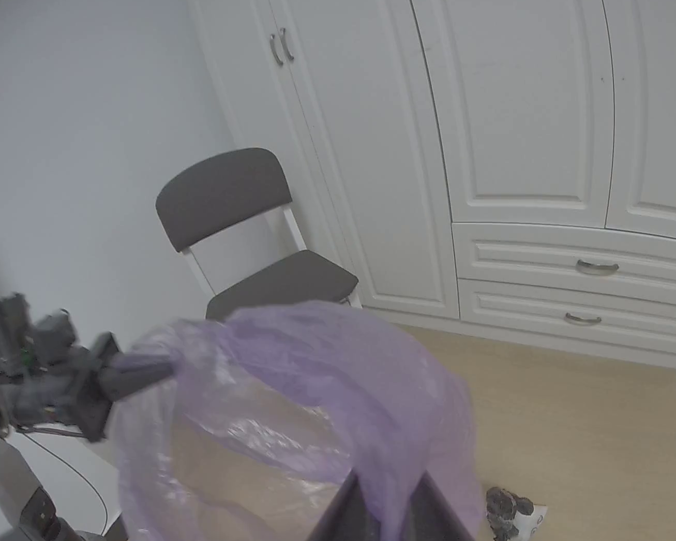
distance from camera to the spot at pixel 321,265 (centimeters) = 73.5
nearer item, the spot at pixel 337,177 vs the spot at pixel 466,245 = spot at pixel 466,245
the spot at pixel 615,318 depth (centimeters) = 49.8
